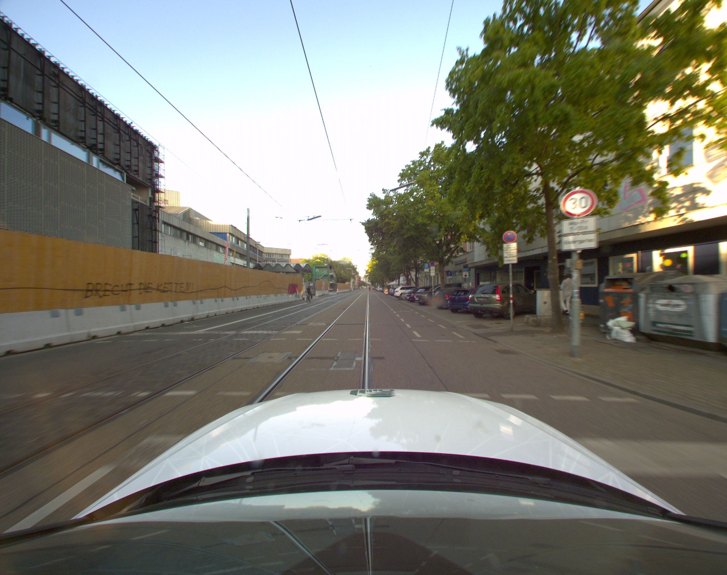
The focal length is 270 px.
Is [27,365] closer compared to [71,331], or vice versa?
[27,365]

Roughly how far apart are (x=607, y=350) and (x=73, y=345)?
553 inches

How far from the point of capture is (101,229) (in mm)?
26245

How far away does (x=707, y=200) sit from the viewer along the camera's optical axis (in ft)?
27.4

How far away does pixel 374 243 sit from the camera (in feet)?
77.4

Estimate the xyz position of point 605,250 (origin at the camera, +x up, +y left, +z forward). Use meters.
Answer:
(1.56, -10.51, 12.07)

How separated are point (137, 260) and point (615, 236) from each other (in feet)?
57.9

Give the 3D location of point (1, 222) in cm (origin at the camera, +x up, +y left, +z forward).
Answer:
(414, 2440, 1808)

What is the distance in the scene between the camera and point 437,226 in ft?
65.1

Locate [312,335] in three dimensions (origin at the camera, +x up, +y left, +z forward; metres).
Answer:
(-1.59, 1.82, 8.75)

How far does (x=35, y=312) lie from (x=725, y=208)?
17.9 m

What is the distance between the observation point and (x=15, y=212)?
18.8 m

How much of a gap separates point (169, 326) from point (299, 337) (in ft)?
23.7

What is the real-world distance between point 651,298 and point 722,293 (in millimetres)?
1336

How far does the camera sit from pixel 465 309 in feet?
49.4

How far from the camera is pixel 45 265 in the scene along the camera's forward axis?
7411 mm

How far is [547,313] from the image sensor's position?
9854 mm

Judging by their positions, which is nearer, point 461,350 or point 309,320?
point 461,350

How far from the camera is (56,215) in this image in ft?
71.3

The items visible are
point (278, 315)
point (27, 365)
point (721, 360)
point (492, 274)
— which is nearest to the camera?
point (721, 360)

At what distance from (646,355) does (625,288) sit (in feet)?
8.11

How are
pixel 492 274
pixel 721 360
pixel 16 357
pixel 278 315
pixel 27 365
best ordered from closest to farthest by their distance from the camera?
pixel 721 360 < pixel 27 365 < pixel 16 357 < pixel 278 315 < pixel 492 274

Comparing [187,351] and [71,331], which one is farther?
[71,331]
